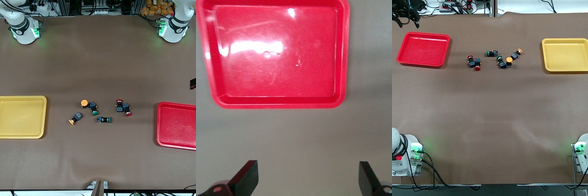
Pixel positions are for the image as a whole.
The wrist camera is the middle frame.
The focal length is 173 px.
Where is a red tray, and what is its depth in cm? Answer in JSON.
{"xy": [276, 101], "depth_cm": 44.9}
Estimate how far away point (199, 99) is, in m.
0.450
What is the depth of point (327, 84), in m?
0.456
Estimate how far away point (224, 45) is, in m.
0.413
